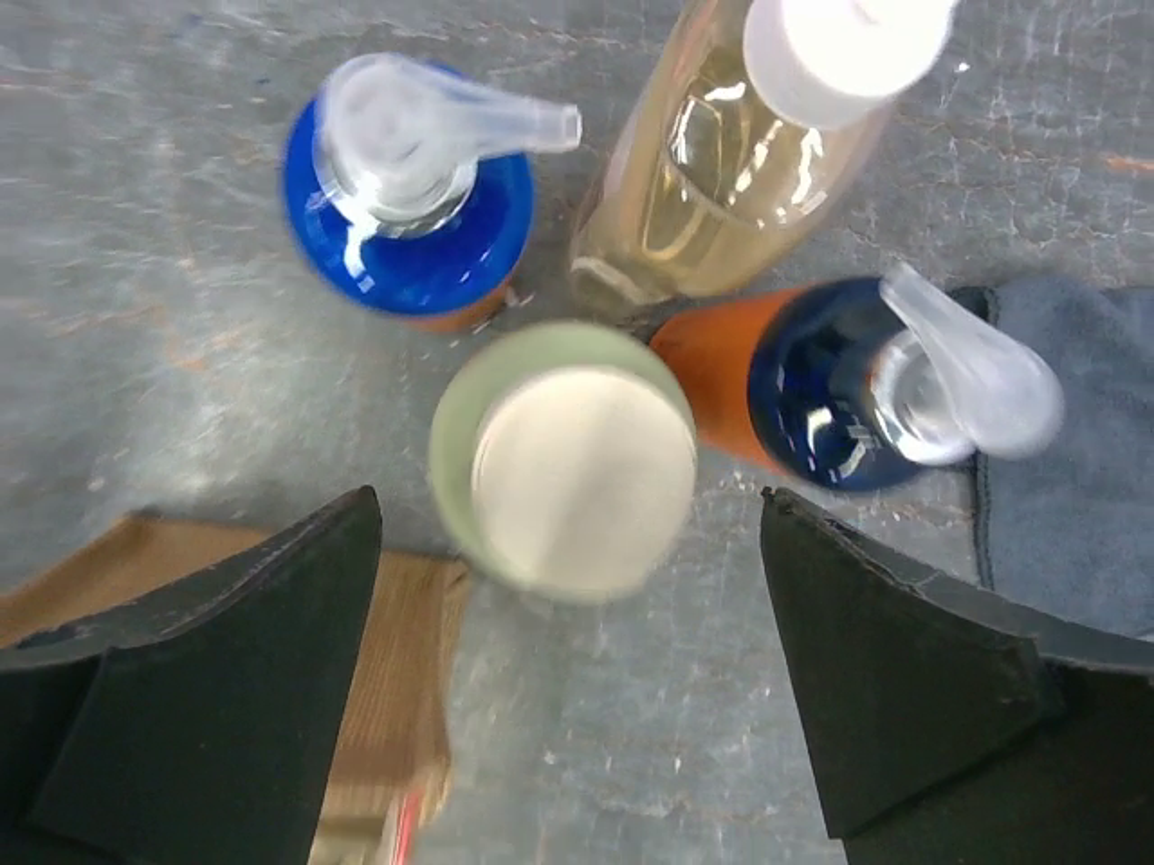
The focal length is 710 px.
<question>I'm about to grab the orange blue-topped bottle at pixel [406, 166]. How wide is it? Report lengths in centimeters.</question>
<answer>Around 5.4cm.</answer>
<question>how far is the dark blue-grey cloth at pixel [1064, 523] from the orange blue-topped bottle at pixel [406, 166] in real life
Report lengths in centimeters.</question>
<answer>Around 34.7cm.</answer>
<question>Does the orange blue-topped bottle at pixel [406, 166] or the dark blue-grey cloth sit farther from the camera?</question>
<answer>The dark blue-grey cloth.</answer>
<question>What's the camera depth reading for the beige white-capped bottle at pixel [760, 116]? Report lengths in centimeters.</question>
<answer>Around 13.5cm.</answer>
